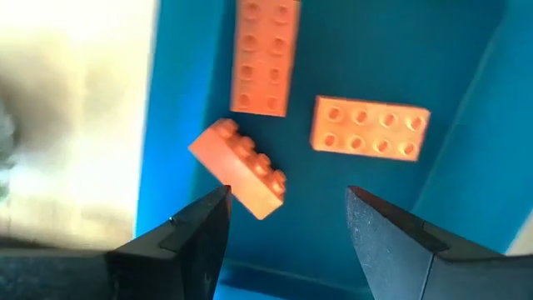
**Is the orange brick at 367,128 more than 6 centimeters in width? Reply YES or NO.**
NO

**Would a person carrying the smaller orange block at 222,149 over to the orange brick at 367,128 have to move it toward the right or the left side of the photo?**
right

